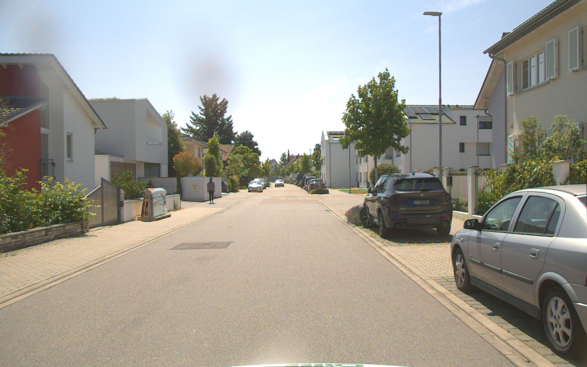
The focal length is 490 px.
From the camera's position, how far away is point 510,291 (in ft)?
17.9

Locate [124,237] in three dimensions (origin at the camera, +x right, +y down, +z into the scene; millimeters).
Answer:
(-4955, 1559, 14111)

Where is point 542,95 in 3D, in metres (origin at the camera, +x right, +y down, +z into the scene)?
(9.01, -2.99, 18.21)

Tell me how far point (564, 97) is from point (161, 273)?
14.7m

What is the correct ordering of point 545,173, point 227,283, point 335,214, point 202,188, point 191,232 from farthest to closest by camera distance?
point 202,188 > point 335,214 > point 191,232 > point 545,173 > point 227,283

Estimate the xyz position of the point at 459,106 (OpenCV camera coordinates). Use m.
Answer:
(20.09, -8.75, 61.48)

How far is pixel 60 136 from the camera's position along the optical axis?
73.0 feet

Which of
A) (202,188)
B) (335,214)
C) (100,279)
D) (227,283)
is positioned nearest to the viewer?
(227,283)

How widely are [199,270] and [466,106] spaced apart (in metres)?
58.1

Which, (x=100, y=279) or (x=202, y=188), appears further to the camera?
(x=202, y=188)

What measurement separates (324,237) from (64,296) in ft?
25.7

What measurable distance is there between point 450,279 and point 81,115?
21464 millimetres

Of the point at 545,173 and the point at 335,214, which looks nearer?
the point at 545,173

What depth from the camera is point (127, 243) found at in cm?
1296

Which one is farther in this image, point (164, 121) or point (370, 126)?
point (164, 121)

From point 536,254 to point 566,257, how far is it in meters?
0.48

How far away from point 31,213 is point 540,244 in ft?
38.2

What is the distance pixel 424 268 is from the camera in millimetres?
8785

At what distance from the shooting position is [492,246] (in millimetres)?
5843

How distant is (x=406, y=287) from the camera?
7398 mm

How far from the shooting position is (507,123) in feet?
69.0

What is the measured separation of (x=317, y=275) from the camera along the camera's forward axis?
8.18 m

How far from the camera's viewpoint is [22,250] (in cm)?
1115
